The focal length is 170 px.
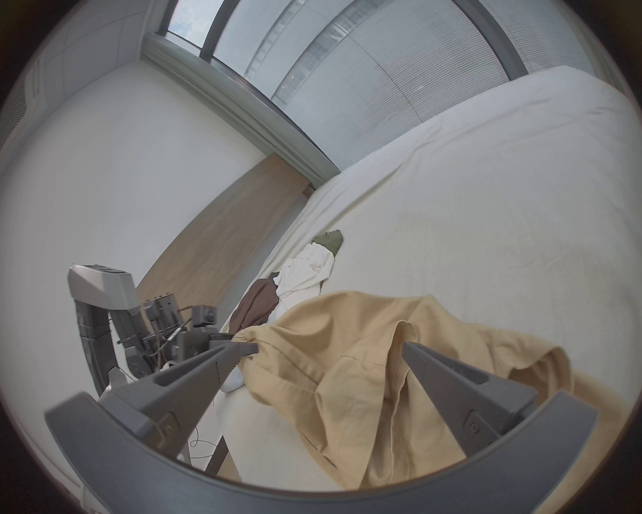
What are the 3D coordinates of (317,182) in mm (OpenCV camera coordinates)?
(-24, -604, 1322)

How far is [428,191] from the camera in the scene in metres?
0.326

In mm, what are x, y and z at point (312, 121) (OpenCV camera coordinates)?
(-57, -1001, 1072)

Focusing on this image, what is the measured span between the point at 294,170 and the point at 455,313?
1425 mm

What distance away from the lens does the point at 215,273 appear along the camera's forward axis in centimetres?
83.3

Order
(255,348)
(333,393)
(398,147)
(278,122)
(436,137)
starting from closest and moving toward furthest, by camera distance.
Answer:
1. (333,393)
2. (255,348)
3. (436,137)
4. (398,147)
5. (278,122)

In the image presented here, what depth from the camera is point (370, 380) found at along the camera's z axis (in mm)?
118

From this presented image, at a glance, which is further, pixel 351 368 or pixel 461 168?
pixel 461 168

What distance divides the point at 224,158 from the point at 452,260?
1.419 metres

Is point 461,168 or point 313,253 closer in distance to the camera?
point 461,168

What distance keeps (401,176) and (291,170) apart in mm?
1055

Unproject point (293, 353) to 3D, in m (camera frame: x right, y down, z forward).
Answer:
(-0.029, 0.106, 0.177)

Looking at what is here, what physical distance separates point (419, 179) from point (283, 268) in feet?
1.655

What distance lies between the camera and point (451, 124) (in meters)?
0.429

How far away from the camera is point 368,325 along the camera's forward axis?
0.617 feet

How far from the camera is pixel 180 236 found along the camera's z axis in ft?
2.504

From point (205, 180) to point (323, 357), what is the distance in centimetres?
123.1

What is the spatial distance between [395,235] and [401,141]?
2.288ft

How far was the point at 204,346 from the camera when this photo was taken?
18.5cm

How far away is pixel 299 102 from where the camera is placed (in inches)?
38.61

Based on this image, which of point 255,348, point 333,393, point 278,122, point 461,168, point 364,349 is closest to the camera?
point 333,393

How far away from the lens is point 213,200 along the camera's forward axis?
2.970 feet
